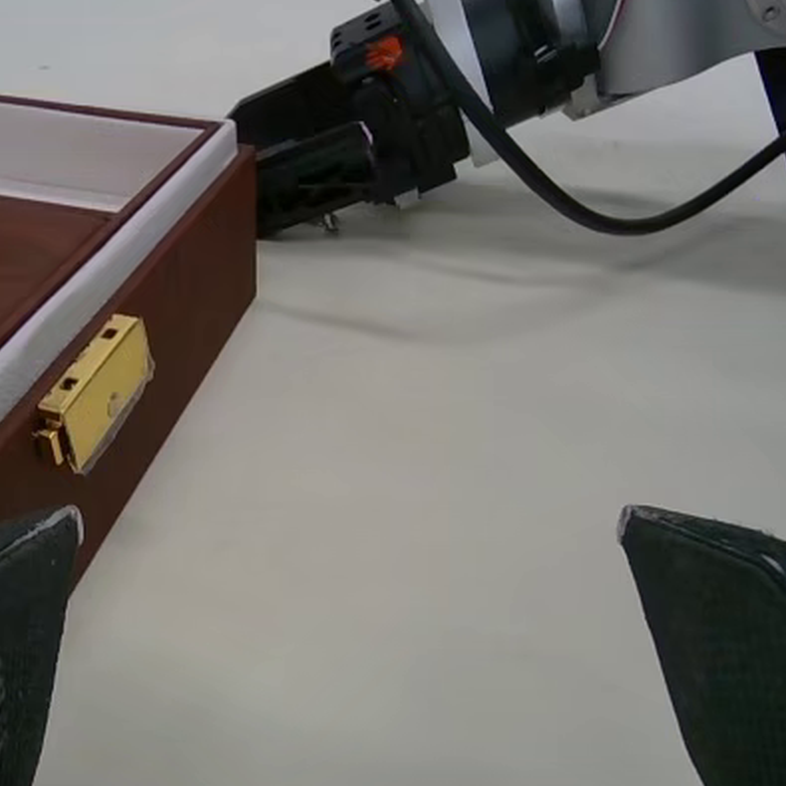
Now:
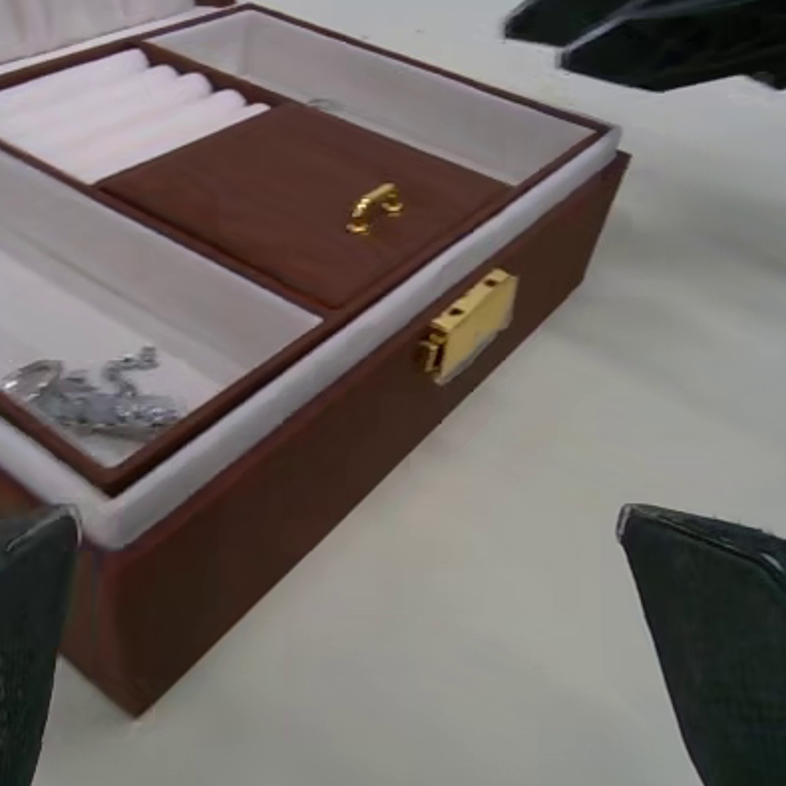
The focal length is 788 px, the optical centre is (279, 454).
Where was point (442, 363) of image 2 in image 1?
[73, 449]
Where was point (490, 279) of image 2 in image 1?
[109, 329]
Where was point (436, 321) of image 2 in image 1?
[46, 401]
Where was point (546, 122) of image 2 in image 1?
[145, 131]
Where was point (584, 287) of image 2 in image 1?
[263, 295]
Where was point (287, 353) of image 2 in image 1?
out of view
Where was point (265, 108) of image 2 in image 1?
out of view
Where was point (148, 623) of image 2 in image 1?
out of view
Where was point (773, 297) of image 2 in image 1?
[443, 257]
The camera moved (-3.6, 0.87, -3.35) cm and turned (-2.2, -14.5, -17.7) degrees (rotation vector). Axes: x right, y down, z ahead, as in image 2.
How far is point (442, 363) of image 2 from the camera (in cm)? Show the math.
Same point in image 1: (73, 449)
Lens distortion: small
Corrected for the turn = (73, 449) rotated by (2.2, 14.5, 17.7) degrees = (289, 389)
Parallax in x = 289 - 442 = -153 px
Pixels from centre = 289 - 279 = 10 px
Depth = (focal length * move right - pixels from centre * move ahead) / parallax = (788 * (-3.6) - 10 * (-3.35)) / (-153) = (-2836.8 - (-33.5)) / (-153) = -2803.3 / (-153) = 18.3 cm
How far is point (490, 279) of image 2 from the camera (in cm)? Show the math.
Same point in image 1: (109, 329)
Lens distortion: small
Corrected for the turn = (109, 329) rotated by (2.2, 14.5, 17.7) degrees = (357, 285)
Parallax in x = 357 - 490 = -133 px
Pixels from centre = 357 - 279 = 78 px
Depth = (focal length * move right - pixels from centre * move ahead) / parallax = (788 * (-3.6) - 78 * (-3.35)) / (-133) = (-2836.8 - (-261.3)) / (-133) = -2575.5 / (-133) = 19.4 cm
